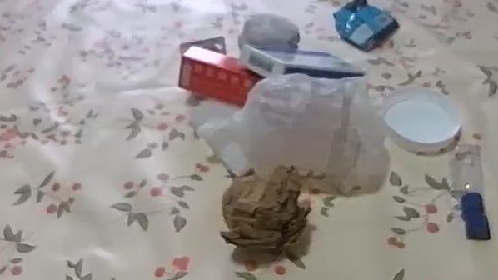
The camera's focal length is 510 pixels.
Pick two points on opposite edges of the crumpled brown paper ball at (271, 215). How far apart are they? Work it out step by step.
Real size ≈ 7.7 cm
Opposite edges: (224, 223), (310, 209)
Size in the image = √((310 − 224)² + (223 − 209)²) = 87 px
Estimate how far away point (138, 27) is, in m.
0.704
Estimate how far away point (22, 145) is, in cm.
55.0
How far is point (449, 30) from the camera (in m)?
0.663
